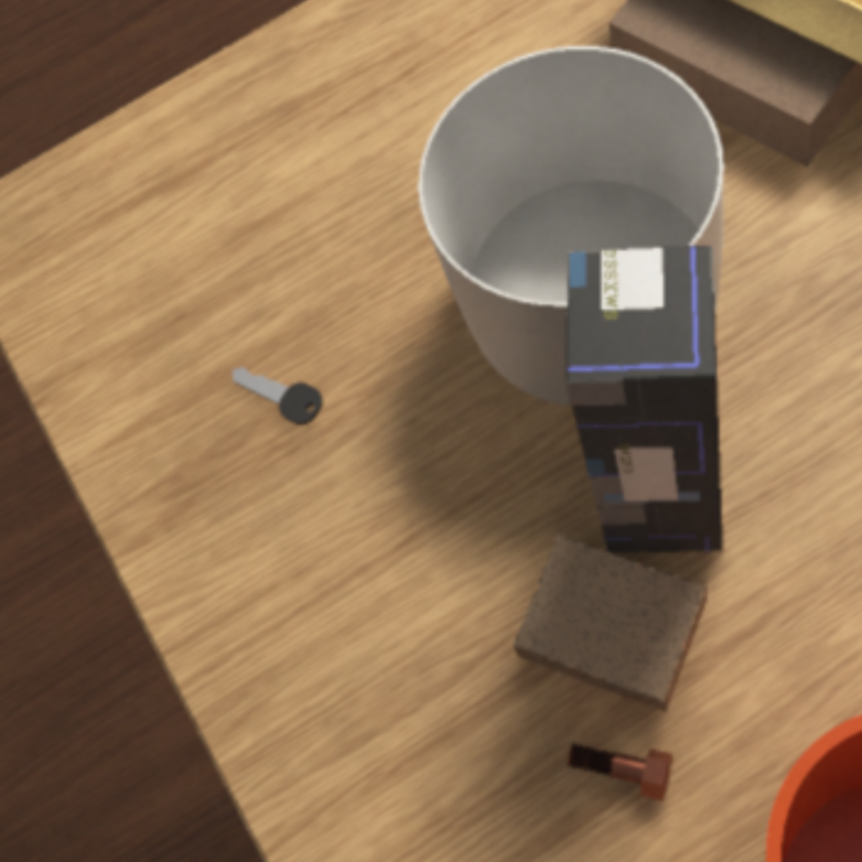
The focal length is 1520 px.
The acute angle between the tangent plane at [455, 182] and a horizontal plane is 89 deg.
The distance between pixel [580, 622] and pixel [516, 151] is 21 centimetres.
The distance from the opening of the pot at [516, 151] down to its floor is 9 centimetres.
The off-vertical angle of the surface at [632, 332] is 90 deg.
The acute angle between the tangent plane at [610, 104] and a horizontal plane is 89 deg.
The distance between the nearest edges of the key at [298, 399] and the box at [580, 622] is 13 centimetres.
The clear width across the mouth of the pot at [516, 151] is 11 centimetres.
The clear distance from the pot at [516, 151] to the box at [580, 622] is 6 centimetres.
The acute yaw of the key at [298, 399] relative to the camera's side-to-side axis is 31 deg.
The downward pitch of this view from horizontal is 65 deg.
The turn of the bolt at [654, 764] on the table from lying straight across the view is 15 deg.
